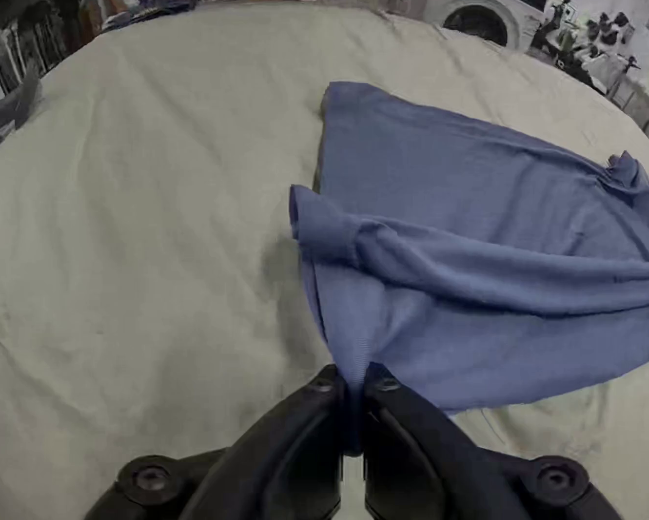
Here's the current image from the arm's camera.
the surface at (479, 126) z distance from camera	26.2 centimetres.
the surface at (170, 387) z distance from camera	12.8 centimetres.
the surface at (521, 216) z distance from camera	20.5 centimetres.
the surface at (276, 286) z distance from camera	16.4 centimetres.
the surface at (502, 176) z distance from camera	22.7 centimetres.
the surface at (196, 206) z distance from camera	18.4 centimetres.
